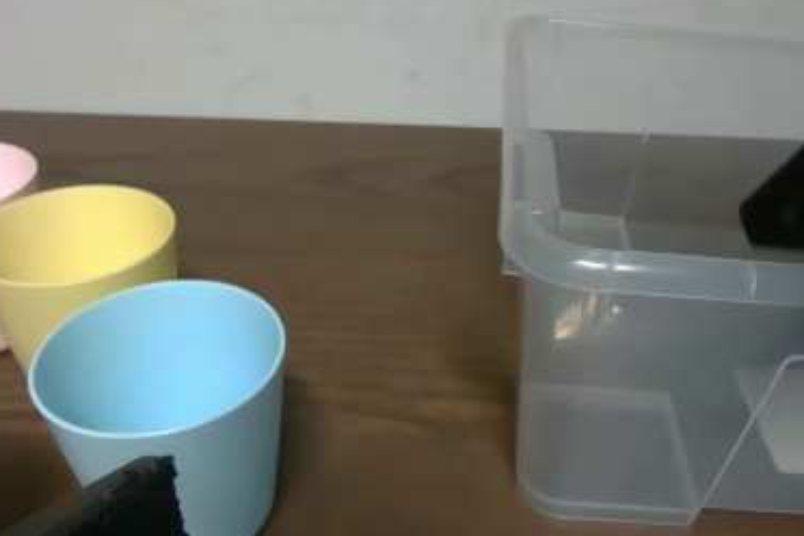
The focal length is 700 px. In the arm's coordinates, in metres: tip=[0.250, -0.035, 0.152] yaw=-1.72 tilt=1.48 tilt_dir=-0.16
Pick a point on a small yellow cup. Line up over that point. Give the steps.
Small yellow cup: at (68, 247)
Spot straight below the gripper: below the image
Gap right in the image ≈ -0.184 m
Gap up in the image ≈ 0.201 m
Image right, in the arm's axes = (cos(yaw), sin(yaw)) = (cos(-1.72), sin(-1.72)) = (-0.149, -0.989)
Image up, in the arm's axes = (-sin(yaw), cos(yaw)) = (0.989, -0.149)
Move = gap right × image right + gap up × image up = -0.184 × (-0.149, -0.989) + 0.201 × (0.989, -0.149) = (0.226, 0.152) m
New position = tip + move = (0.250, -0.035) + (0.226, 0.152) = (0.476, 0.117) m
Length of the move = √(0.226² + 0.152²) = 0.272 m
Already lined up (within 0.02 m)? 0.272 ≥ 0.02, so no
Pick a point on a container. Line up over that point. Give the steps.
Container: at (729, 362)
Spot straight below the gripper: below the image
Gap right in the image ≈ 0.080 m
Gap up in the image ≈ 0.107 m
Image right, in the arm's axes = (cos(yaw), sin(yaw)) = (cos(-1.72), sin(-1.72)) = (-0.149, -0.989)
Image up, in the arm's axes = (-sin(yaw), cos(yaw)) = (0.989, -0.149)
Move = gap right × image right + gap up × image up = 0.080 × (-0.149, -0.989) + 0.107 × (0.989, -0.149) = (0.094, -0.095) m
New position = tip + move = (0.250, -0.035) + (0.094, -0.095) = (0.344, -0.130) m
Length of the move = √(0.094² + (-0.095)²) = 0.134 m
Already lined up (within 0.02 m)? 0.134 ≥ 0.02, so no
